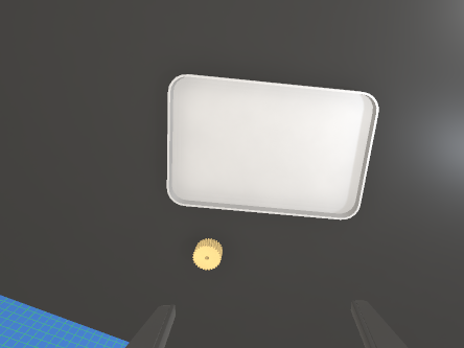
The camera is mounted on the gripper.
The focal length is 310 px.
How much farther forward along the gripper's axis is the gear than the fingertips? Answer in centimeters. Just the number.

29.3

In this picture, how far from the camera is the spot at pixel x=148, y=229? Answer in centimeters. Just the number.

47.6

How big is the sideways gap from the hand to the tray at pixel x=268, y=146, and which way? Answer in centimeters.

1.0 to the right

How much lateral travel brings the tool tip in line with the gear? Answer in centimeters.

8.1 to the left

Distance and direction, both horizontal and vertical, from the gripper's aim to the spot at pixel x=116, y=33? Answer in centimeters.

18.7 to the left, 15.4 up

Which way is the spot at pixel x=148, y=229, left or right of the gripper jaws?

left

